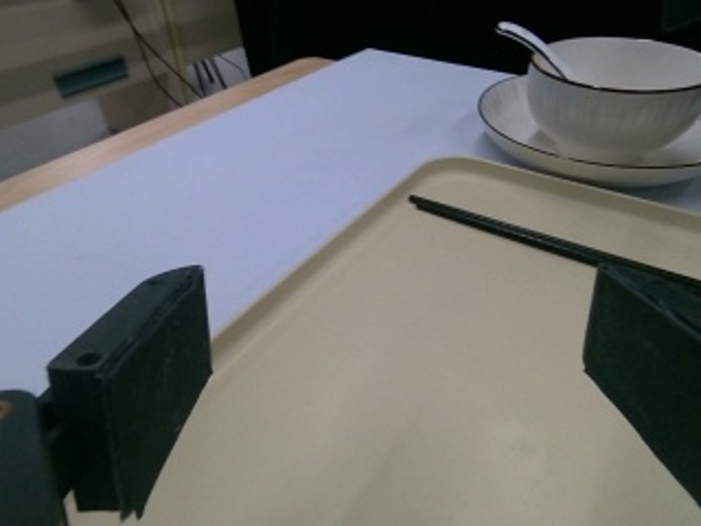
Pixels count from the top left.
The range from the camera to the matching plate located at (697, 147) is 12.7 inches.
The range from the camera to the white spoon located at (531, 44) is 12.9 inches.
The range from the camera to point (305, 367) is 8.3 inches.
The range from the camera to point (395, 406) is 7.6 inches.
The range from the camera to point (393, 380) is 8.0 inches.
The range from the camera to point (279, 362) is 8.4 inches.
